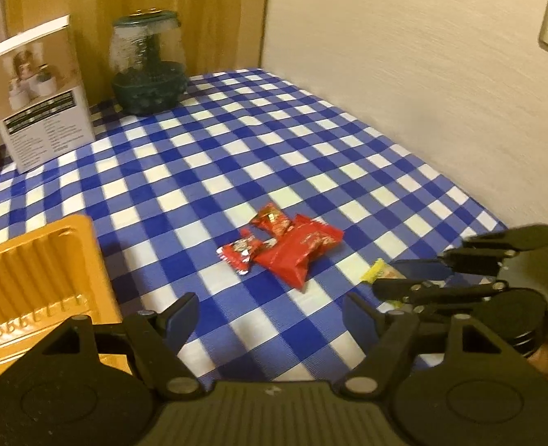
What's the distance between the surface at (117, 49) and the surface at (488, 204) (cm)? Format: JSON
=> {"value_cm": 58.8}
Is the surface at (293, 241) nearer to the camera than the surface at (151, 24), or the other way round? Format: JSON
=> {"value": "surface at (293, 241)"}
How far is the surface at (471, 222) from the surface at (293, 241) (cm)? Format: JSON
=> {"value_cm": 25.5}
Estimate the camera's range to the surface at (117, 49). Measure in cm. Format: JSON
=> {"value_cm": 35.5}
Any idea how far the surface at (151, 24) is from the surface at (348, 4) (cm)? Format: JSON
=> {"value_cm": 31.9}
For this image, determine the depth of the surface at (348, 4). Measure in cm. Format: JSON
=> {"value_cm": 40.4}
